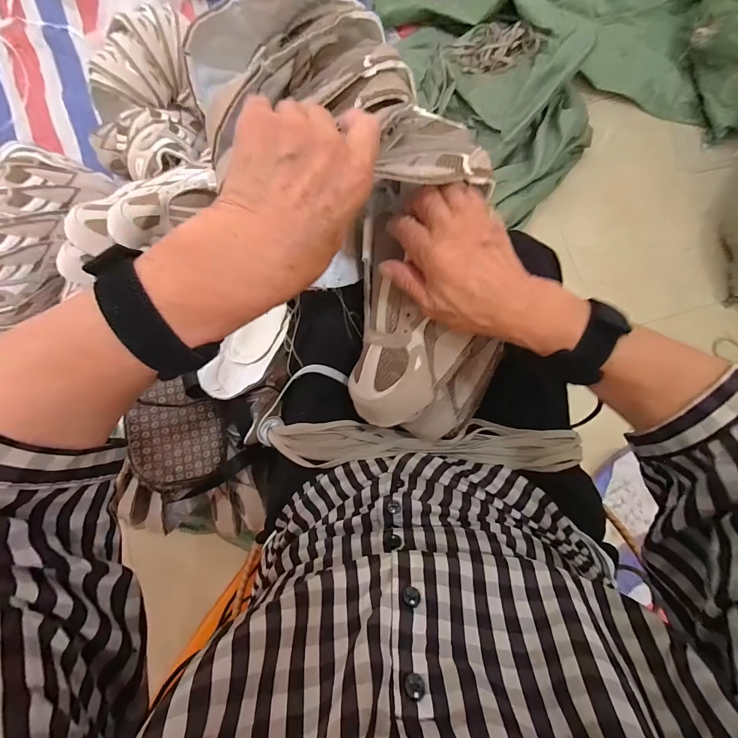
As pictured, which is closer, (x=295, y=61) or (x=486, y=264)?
(x=486, y=264)

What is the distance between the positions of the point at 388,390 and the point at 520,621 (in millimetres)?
188

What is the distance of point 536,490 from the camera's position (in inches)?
13.37

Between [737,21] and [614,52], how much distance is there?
0.24 metres

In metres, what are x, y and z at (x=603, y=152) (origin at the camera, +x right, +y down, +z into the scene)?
(0.713, -0.660, 1.042)

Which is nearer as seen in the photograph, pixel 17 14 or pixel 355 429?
pixel 355 429

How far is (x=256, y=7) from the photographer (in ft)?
1.04

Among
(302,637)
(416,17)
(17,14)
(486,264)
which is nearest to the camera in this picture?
(302,637)

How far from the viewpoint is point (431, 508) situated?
0.30m

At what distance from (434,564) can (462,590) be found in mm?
23

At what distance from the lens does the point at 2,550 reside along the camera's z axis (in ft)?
0.52

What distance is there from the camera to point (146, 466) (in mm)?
579

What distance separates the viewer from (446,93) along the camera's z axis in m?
0.87

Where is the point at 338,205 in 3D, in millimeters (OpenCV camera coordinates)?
(-17, -89, 187)

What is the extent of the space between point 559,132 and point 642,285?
505 millimetres

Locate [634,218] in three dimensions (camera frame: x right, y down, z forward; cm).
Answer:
(78.9, -44.5, 101.4)

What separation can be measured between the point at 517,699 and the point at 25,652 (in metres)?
0.24

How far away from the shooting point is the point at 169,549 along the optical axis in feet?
2.51

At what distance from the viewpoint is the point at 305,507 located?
36.0 centimetres

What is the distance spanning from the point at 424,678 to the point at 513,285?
0.825 ft

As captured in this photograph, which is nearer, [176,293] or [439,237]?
[176,293]

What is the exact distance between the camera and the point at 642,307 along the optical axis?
100.6cm

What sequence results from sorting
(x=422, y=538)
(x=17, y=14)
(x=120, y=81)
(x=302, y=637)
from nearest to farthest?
(x=302, y=637)
(x=422, y=538)
(x=120, y=81)
(x=17, y=14)
